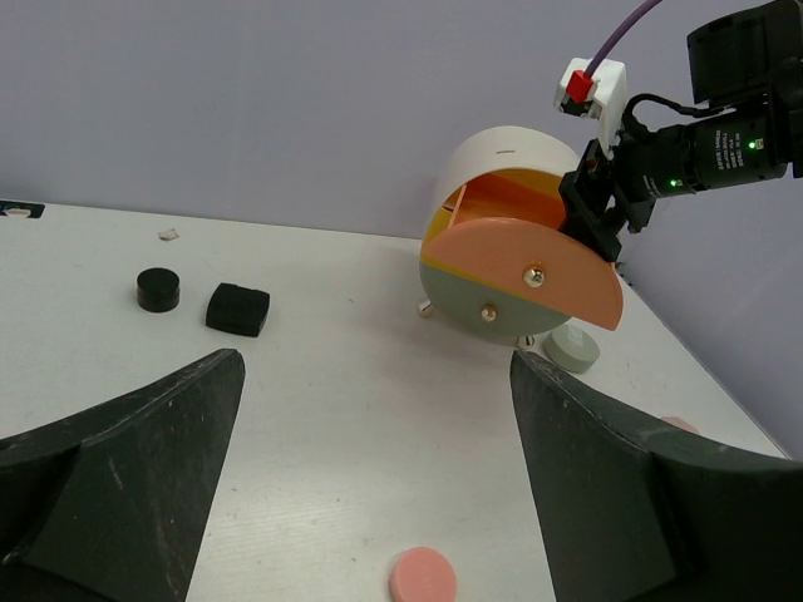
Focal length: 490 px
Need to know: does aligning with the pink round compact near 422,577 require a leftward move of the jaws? Nope
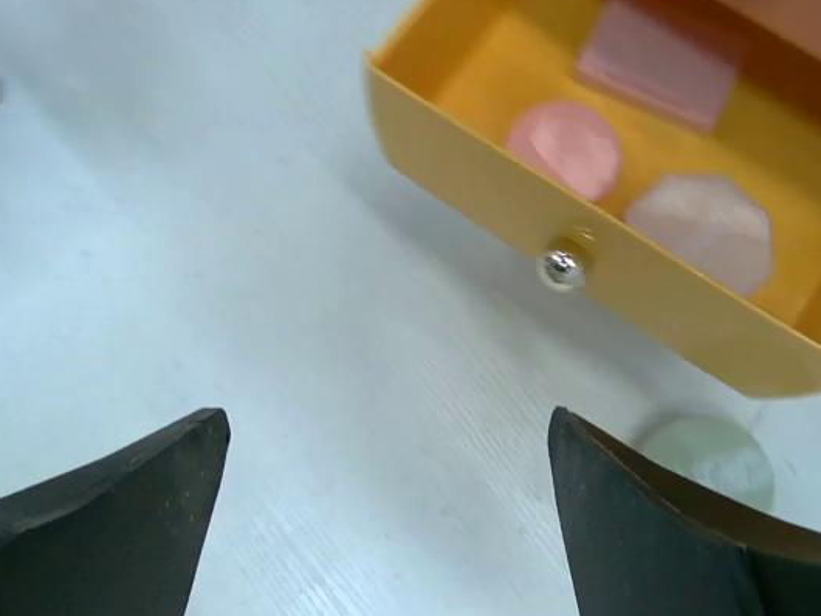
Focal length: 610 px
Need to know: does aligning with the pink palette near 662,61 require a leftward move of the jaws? Nope
